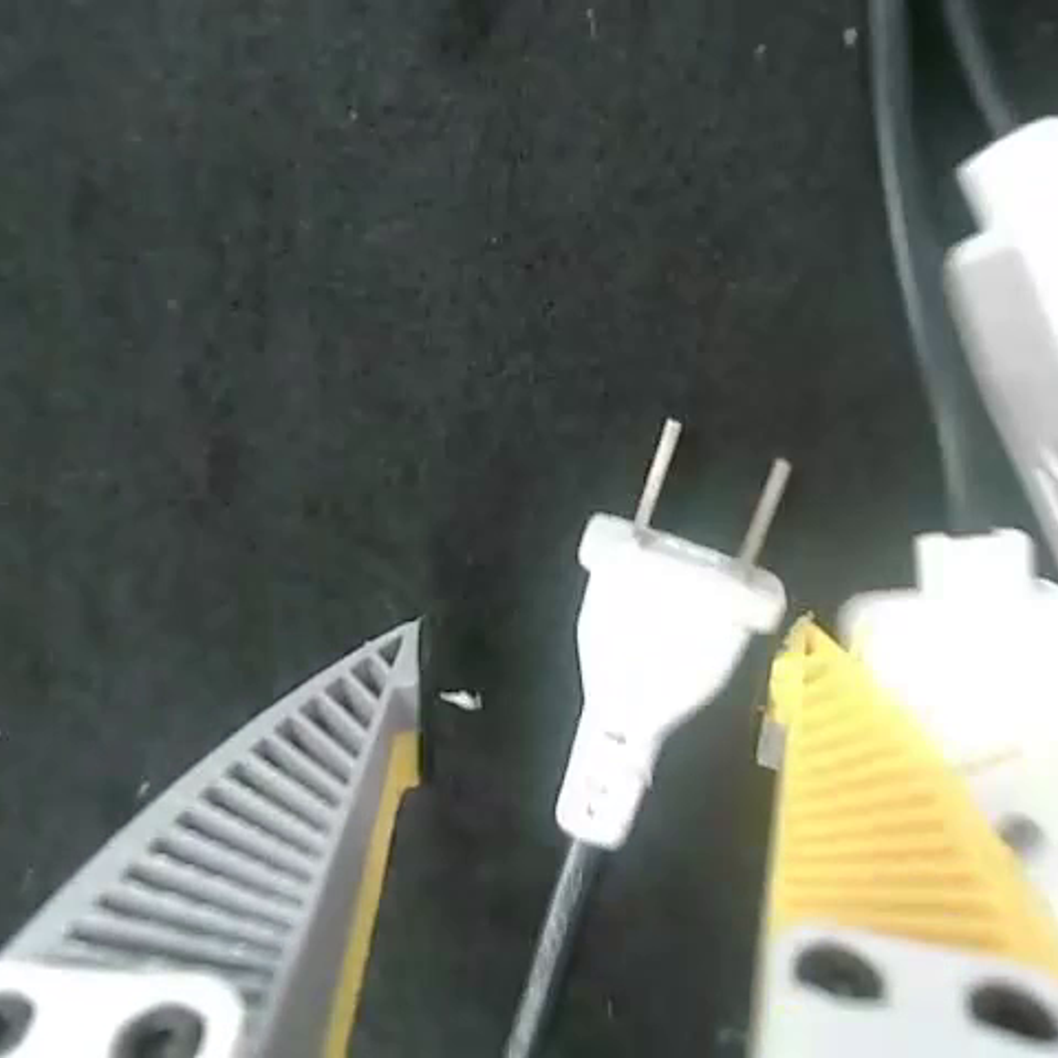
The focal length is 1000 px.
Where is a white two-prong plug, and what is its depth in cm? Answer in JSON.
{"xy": [653, 629], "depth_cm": 11.7}
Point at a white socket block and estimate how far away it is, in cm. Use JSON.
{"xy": [1006, 730], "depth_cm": 10.2}
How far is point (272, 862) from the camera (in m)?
0.089
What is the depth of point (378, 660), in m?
0.115
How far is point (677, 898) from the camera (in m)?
0.136
